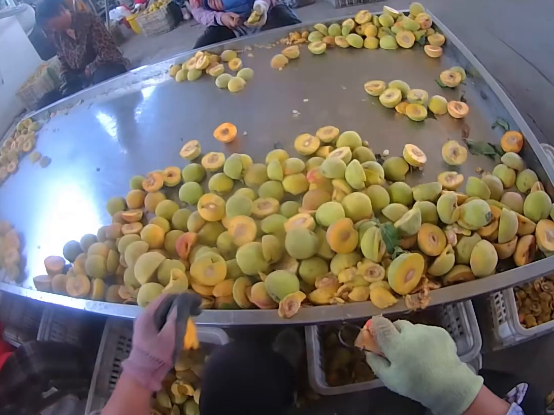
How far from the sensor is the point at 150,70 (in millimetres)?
1184

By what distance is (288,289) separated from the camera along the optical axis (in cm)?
46.9

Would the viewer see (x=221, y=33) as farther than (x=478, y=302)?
Yes

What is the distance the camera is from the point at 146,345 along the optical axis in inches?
12.96

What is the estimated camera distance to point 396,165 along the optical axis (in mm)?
609

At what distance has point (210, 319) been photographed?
0.488 meters

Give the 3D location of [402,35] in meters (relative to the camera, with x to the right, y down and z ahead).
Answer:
(0.426, -0.556, 0.855)

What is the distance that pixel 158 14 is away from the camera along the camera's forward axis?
103.23 inches

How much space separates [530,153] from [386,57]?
570 mm

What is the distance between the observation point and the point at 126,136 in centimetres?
130.2

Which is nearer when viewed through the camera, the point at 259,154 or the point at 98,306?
the point at 98,306

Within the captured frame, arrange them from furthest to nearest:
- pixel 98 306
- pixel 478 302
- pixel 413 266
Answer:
pixel 478 302 > pixel 98 306 > pixel 413 266

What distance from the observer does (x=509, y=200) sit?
1.573 ft

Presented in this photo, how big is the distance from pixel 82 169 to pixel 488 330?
1.454 metres

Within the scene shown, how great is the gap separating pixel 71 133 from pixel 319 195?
119.2cm

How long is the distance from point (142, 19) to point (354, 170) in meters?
3.188

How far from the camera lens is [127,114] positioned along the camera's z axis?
4.087 ft

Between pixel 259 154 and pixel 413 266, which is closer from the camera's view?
pixel 413 266

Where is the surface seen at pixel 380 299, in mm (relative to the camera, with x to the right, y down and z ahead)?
(153, 139, 432)

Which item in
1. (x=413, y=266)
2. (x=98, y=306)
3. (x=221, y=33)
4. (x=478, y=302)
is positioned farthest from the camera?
(x=221, y=33)

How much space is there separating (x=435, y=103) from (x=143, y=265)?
0.769 metres

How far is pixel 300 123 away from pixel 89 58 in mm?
1426

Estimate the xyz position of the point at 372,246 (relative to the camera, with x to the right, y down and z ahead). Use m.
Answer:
(0.144, 0.061, 0.457)
